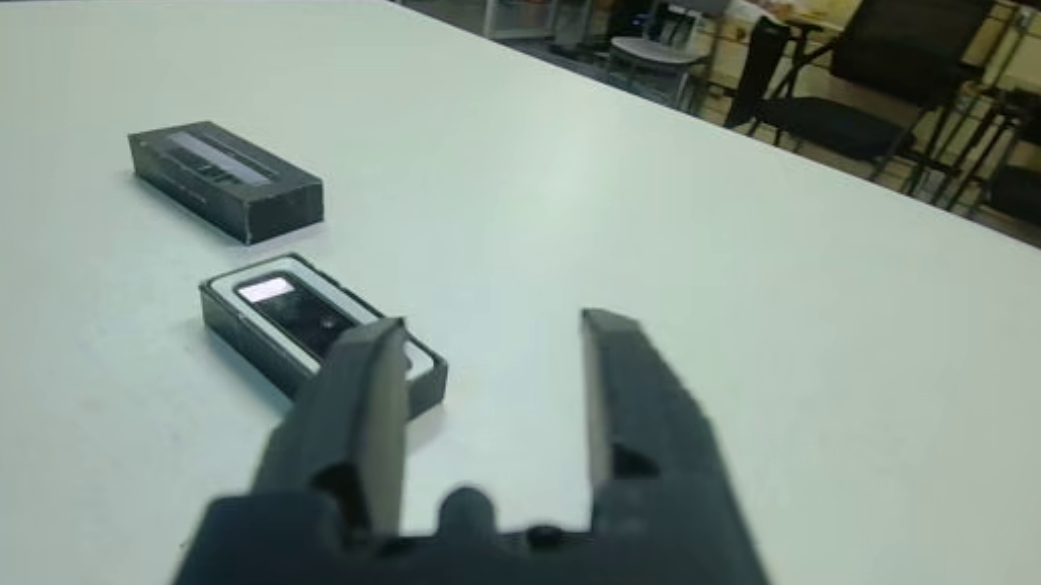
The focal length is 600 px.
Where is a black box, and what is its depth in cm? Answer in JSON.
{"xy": [242, 187], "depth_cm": 32.5}
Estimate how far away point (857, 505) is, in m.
0.246
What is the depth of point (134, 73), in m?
0.518
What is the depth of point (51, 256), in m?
0.293
